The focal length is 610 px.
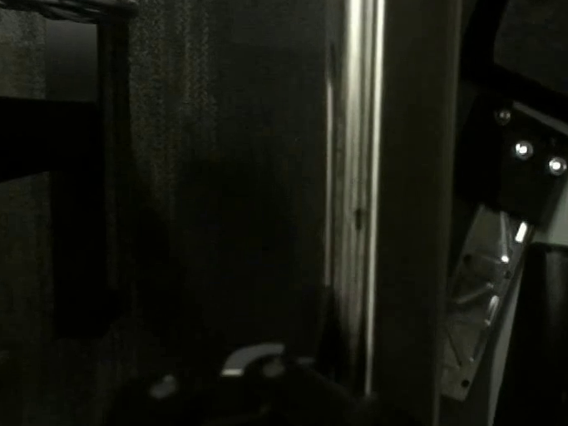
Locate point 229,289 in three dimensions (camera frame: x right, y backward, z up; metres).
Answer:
(-0.088, -1.040, -0.127)

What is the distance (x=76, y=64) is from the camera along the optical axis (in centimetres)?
91.0

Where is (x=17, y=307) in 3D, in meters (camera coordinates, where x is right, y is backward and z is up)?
(-0.406, -1.024, -0.147)

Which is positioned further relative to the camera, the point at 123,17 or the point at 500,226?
the point at 123,17

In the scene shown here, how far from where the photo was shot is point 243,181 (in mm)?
1011

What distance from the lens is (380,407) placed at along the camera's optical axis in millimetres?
94

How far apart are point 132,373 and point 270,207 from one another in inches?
13.95

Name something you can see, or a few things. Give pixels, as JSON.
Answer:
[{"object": "drawer", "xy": [417, 167]}]

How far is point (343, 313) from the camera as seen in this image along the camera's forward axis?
5.55 inches

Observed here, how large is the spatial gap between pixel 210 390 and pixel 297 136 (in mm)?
900

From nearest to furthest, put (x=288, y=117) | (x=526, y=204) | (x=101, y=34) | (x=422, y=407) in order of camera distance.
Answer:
(x=422, y=407) → (x=526, y=204) → (x=101, y=34) → (x=288, y=117)

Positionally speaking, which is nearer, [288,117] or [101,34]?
[101,34]

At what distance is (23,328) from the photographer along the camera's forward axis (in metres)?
1.03

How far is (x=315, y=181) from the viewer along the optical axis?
101.8 centimetres

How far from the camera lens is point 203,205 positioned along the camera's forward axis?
39.93 inches

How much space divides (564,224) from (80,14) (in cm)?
50.9

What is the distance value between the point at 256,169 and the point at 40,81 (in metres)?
0.33

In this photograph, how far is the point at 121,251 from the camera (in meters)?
1.02
